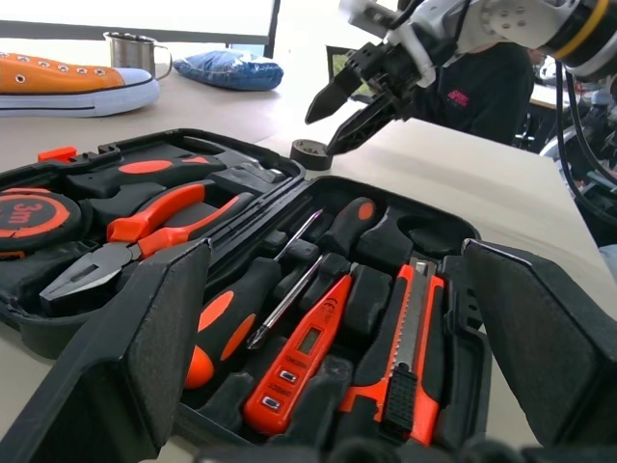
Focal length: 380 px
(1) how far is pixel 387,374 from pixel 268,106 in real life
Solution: Roughly 545 millimetres in a straight line.
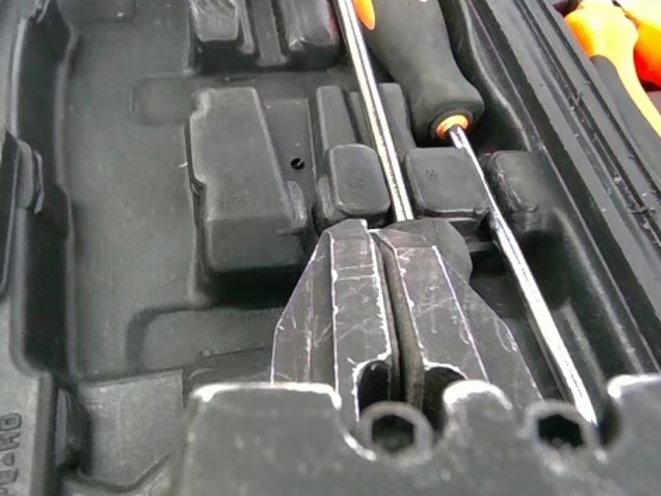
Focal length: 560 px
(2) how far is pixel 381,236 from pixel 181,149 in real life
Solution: Roughly 78 millimetres in a straight line.
